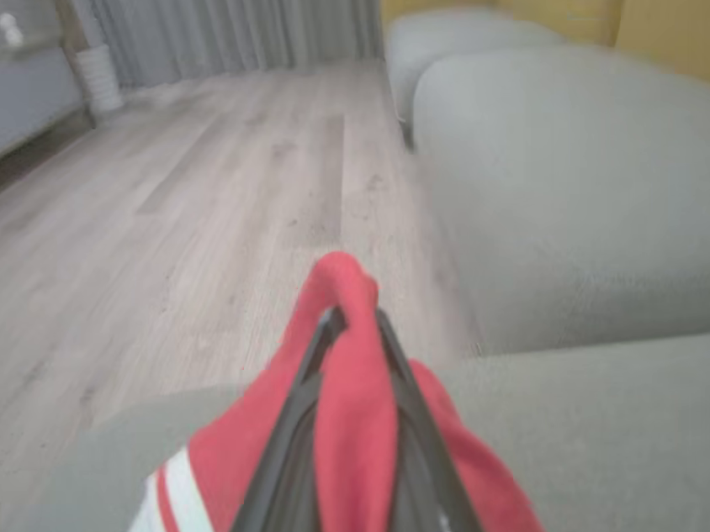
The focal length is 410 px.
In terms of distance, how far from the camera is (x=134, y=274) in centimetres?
112.3

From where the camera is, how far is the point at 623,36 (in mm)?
1211

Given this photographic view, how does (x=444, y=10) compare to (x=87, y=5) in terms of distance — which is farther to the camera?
(x=87, y=5)

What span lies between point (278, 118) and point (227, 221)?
40.81 inches

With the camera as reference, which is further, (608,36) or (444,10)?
(444,10)

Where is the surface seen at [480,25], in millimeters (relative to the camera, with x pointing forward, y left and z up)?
(1650, -495, 947)

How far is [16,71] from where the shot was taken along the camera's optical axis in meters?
1.818

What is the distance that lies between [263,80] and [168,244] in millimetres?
2058

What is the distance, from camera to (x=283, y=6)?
2985mm

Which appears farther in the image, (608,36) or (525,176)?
(608,36)

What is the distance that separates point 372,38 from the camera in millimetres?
3111

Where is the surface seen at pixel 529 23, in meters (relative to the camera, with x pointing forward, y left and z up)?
(1.640, -0.685, 0.952)

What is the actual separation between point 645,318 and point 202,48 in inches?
137.22

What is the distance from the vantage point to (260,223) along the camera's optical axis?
1.273 m

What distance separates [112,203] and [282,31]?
218.8 cm

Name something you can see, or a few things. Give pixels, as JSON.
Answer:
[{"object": "garment", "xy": [356, 421]}]

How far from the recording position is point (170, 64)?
3167 millimetres

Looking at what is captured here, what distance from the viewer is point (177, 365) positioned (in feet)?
2.753
